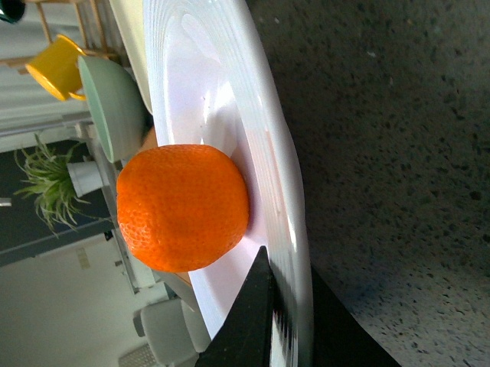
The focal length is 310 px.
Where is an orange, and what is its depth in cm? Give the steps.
Position in the image: (182, 196)
Edges: (118, 208), (248, 208)
Apparent span = 248 - 118 = 130 px
Physical span ~ 6.5 cm
Depth = focal length * physical span / apparent span = 310 * 6.5 / 130 = 15.5 cm
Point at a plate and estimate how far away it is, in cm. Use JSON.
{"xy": [213, 93], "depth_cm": 16.9}
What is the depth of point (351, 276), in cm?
14.7
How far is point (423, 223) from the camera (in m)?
0.106
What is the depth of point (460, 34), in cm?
7.8
